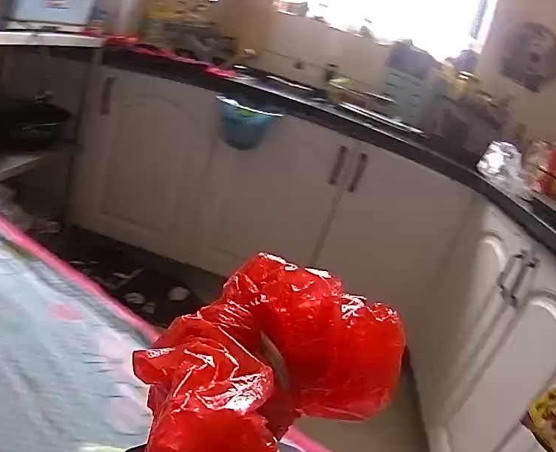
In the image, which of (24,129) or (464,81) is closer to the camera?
(24,129)

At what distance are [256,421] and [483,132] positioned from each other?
1.908m

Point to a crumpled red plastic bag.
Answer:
(266, 365)

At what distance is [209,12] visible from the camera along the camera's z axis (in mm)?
1679

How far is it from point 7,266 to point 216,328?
0.398m

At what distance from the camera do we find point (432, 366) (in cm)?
128.0

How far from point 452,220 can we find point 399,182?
0.217 metres

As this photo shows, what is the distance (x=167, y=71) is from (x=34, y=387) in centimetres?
123.3

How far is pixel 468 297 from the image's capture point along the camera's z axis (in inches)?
48.09

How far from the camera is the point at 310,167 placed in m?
1.405

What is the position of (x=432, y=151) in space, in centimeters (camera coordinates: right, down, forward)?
(49.5, -24.7, 139.9)

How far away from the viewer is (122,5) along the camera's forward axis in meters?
1.546

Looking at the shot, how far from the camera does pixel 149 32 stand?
5.689 feet

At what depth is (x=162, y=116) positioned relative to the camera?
1391 mm

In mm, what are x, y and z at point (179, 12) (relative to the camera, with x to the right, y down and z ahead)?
(-355, -868, 1672)

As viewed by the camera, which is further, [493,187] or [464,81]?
[464,81]

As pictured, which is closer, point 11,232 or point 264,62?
point 11,232

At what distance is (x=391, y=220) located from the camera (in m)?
1.431
